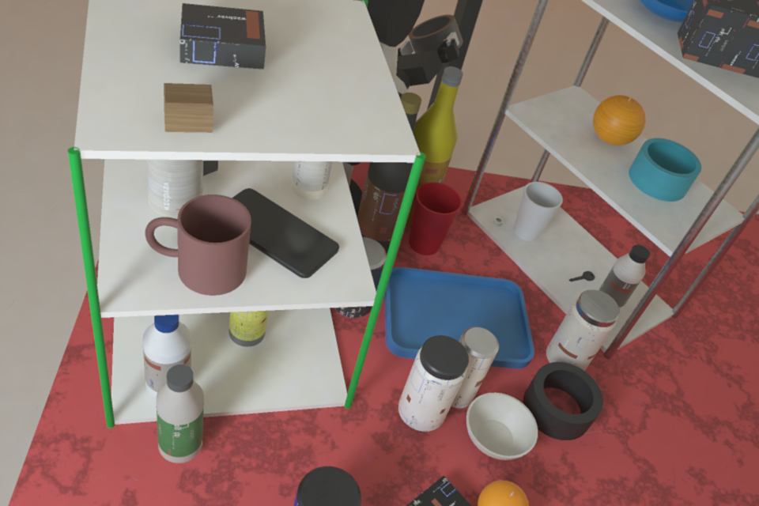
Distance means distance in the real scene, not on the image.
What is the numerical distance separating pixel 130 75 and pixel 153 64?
0.030 m

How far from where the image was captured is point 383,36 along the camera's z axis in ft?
3.423

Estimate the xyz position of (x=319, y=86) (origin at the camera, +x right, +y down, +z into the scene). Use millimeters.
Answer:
(-63, -174, 780)

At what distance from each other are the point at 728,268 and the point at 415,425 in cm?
75.8

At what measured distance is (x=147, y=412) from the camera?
983 mm

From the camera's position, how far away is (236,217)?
856 mm

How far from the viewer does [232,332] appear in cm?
107.5

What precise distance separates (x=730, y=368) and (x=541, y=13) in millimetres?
666

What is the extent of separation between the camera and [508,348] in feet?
3.880

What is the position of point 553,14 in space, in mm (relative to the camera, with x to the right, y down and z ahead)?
(868, -1187, 3710)

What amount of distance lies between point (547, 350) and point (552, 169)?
68.70 inches

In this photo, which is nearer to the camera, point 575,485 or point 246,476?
point 246,476

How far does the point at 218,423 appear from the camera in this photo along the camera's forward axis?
100.2 centimetres

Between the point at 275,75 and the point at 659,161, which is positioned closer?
the point at 275,75

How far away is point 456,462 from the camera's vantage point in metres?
1.029

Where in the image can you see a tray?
(455,311)

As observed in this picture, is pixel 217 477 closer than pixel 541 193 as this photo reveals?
Yes

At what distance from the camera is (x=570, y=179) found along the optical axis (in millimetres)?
2798
